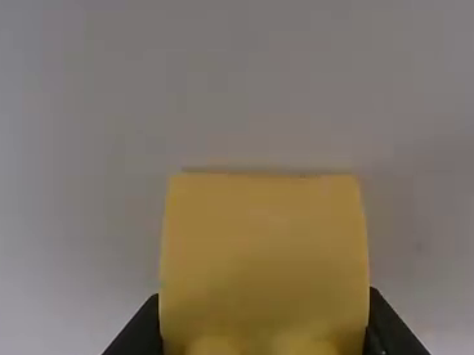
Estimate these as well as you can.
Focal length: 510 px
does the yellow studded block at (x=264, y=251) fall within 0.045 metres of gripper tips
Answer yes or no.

Yes

